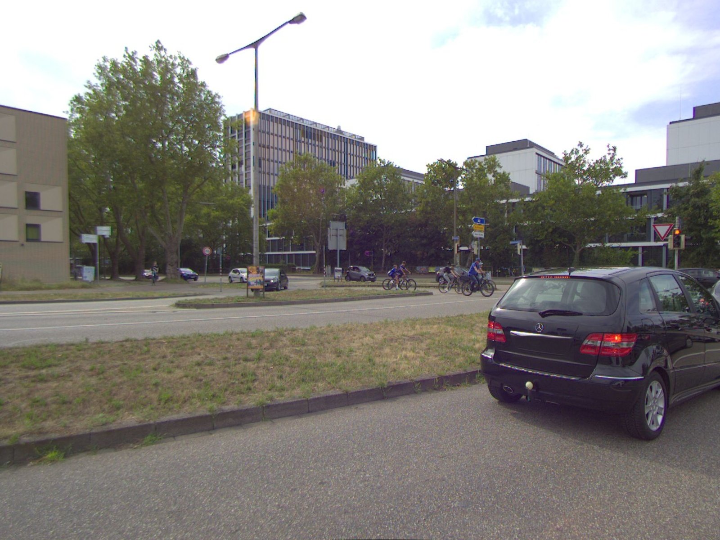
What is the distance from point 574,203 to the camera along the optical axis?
137ft

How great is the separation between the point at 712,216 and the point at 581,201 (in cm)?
1078

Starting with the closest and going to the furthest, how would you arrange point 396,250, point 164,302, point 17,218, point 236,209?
point 164,302
point 17,218
point 396,250
point 236,209

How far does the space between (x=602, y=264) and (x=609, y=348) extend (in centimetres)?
4246

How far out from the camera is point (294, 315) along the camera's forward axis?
11305mm

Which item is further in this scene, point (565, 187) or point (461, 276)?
point (565, 187)

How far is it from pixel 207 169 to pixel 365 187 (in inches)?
912

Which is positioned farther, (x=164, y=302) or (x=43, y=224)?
(x=43, y=224)

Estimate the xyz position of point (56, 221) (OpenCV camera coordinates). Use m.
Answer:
(-27.93, -4.27, 42.69)

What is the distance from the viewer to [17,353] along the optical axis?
18.7 ft

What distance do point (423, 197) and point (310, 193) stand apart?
20579mm

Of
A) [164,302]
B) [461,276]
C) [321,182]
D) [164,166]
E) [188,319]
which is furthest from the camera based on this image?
[321,182]

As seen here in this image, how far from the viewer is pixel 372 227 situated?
64613mm

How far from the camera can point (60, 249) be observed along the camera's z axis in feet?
141

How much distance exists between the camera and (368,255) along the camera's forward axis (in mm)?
59908

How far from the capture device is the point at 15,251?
40602 mm

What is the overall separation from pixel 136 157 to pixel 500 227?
123 ft

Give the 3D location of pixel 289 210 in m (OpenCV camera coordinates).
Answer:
(-9.95, -8.14, 63.75)

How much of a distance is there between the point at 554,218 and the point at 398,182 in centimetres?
2061

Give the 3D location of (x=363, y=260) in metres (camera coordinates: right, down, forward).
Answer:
(0.51, -1.20, 60.53)

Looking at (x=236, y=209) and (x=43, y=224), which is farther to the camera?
(x=236, y=209)

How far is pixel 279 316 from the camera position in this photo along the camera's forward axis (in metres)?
11.2

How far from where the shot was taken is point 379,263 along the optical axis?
59190 mm
